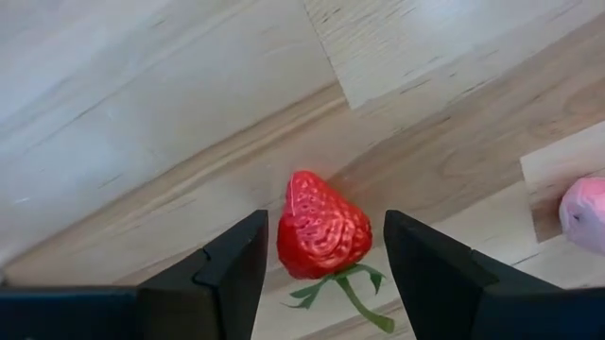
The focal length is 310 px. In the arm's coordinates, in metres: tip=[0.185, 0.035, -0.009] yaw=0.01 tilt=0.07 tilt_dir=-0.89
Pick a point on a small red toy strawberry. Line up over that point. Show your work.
Small red toy strawberry: pixel (323, 227)
Going straight down, the gripper lands at: (333, 226)
Offset right in the image ≈ -0.005 m
Offset up in the image ≈ 0.009 m
Image right, in the arm's axes = (cos(yaw), sin(yaw)) = (cos(0.01), sin(0.01)) = (1.000, 0.010)
Image up, in the arm's axes = (-sin(yaw), cos(yaw)) = (-0.010, 1.000)
Move = offset right * image right + offset up * image up = -0.005 * (1.000, 0.010) + 0.009 * (-0.010, 1.000) = (-0.005, 0.009) m
Target = tip + move = (0.185, 0.035) + (-0.005, 0.009) = (0.180, 0.044) m
Distance to move = sqrt((-0.005)^2 + 0.009^2) = 0.010 m
Lined up before moving (within 0.02 m)? 0.010 < 0.02, so yes
